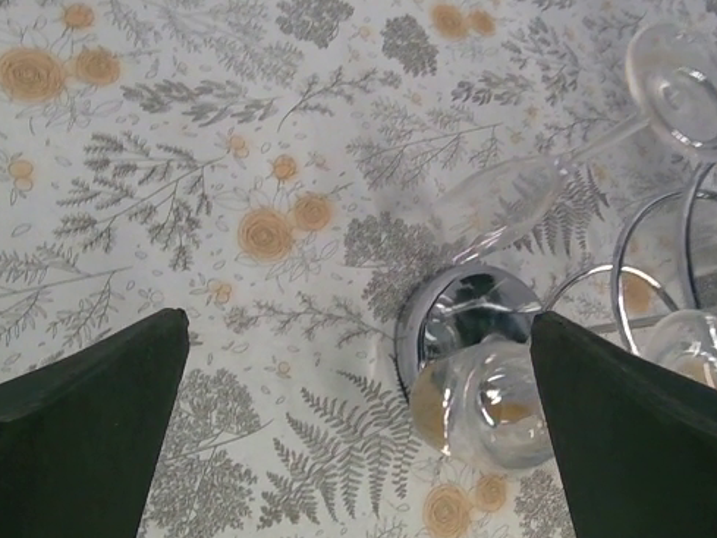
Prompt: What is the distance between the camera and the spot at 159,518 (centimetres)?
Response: The spot at 159,518 sits 33.9 cm from the camera.

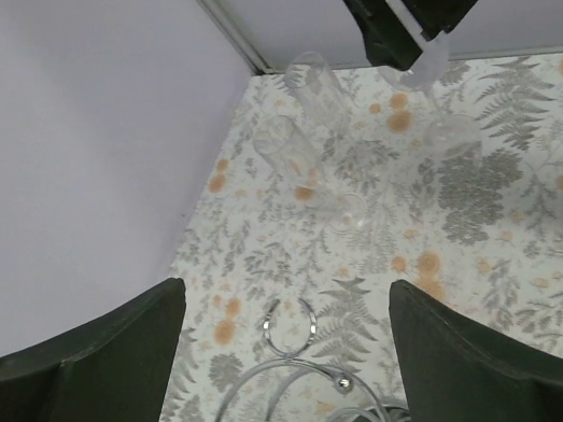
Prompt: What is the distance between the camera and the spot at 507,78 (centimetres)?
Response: The spot at 507,78 sits 59.0 cm from the camera.

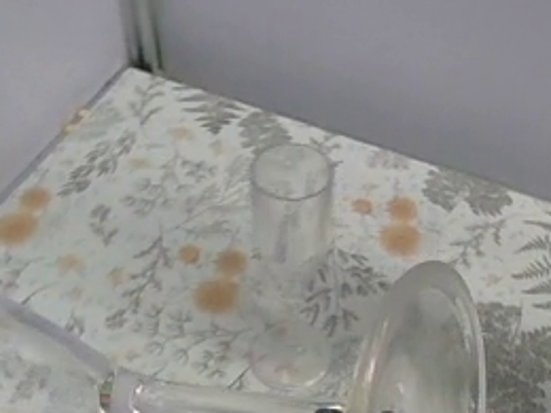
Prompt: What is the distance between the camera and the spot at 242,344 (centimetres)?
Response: The spot at 242,344 sits 69.7 cm from the camera.

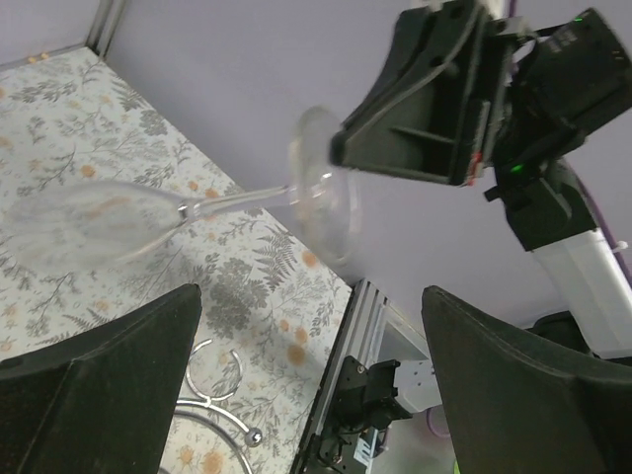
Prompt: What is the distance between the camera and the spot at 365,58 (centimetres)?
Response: The spot at 365,58 sits 62.2 cm from the camera.

